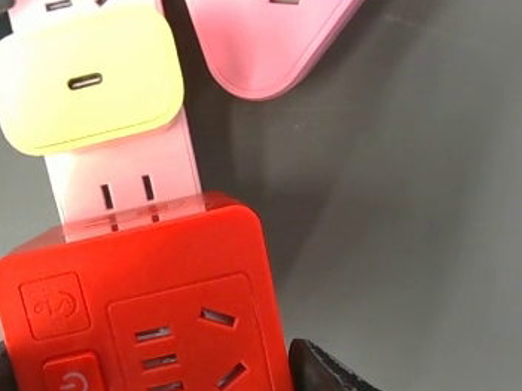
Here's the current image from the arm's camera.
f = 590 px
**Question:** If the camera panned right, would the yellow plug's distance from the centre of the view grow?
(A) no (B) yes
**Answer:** (B)

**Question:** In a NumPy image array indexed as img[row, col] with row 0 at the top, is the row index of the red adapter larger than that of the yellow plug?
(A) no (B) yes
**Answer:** (B)

